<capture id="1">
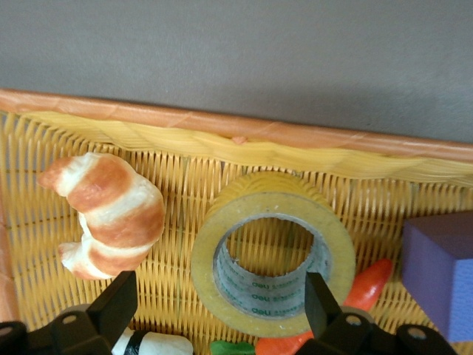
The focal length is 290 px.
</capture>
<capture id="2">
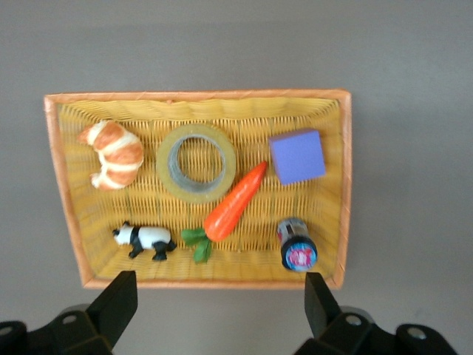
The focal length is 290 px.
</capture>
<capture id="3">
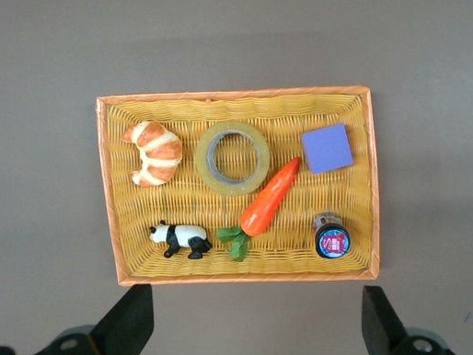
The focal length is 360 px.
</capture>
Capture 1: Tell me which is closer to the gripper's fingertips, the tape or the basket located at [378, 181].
tape
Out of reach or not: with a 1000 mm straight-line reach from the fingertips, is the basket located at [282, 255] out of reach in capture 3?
no
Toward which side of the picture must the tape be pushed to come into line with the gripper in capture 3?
right
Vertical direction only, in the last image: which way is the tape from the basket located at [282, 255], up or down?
up
